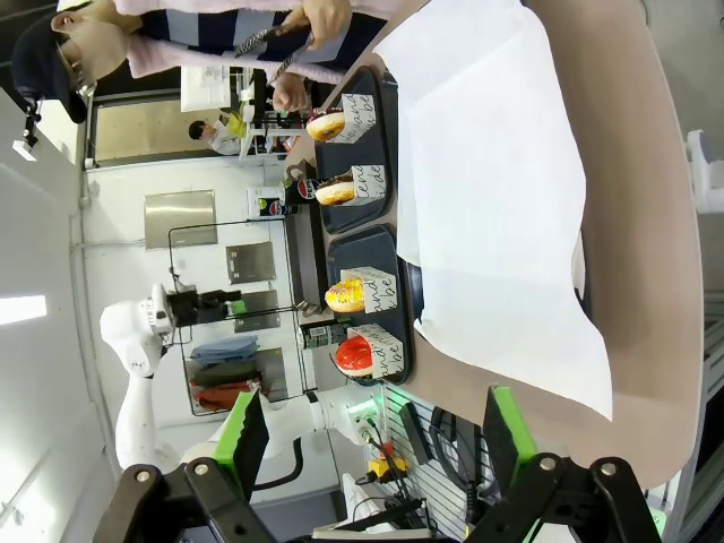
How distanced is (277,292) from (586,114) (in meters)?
2.65

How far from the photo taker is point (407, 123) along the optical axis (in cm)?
52.1

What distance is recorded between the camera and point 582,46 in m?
0.27

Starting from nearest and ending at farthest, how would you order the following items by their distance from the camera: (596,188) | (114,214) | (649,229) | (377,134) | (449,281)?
(649,229), (596,188), (449,281), (377,134), (114,214)

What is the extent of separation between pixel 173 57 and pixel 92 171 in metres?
2.26

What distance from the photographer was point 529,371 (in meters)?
0.36

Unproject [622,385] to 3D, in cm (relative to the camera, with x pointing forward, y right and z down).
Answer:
(28.6, 21.7, 8.8)

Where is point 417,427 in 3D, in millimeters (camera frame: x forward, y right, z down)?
(936, 133, 355)

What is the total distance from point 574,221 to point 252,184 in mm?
2710

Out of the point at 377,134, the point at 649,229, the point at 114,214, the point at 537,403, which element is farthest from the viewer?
the point at 114,214

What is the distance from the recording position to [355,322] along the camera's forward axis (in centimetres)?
83.9

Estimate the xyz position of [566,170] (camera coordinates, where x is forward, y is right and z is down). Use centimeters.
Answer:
(29.7, 16.5, -8.9)

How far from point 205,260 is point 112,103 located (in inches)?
58.46

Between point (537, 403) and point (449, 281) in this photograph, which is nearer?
point (537, 403)

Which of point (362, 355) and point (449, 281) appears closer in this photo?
point (449, 281)

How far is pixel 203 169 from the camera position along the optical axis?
2636mm

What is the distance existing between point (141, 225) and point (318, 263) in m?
2.03

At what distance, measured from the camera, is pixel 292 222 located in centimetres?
124.8

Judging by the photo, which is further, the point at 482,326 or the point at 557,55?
the point at 482,326

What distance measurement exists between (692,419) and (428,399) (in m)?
0.41

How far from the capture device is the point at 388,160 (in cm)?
61.4

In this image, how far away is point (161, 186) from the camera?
2526 mm

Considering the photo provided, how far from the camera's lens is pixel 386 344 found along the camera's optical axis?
653 millimetres
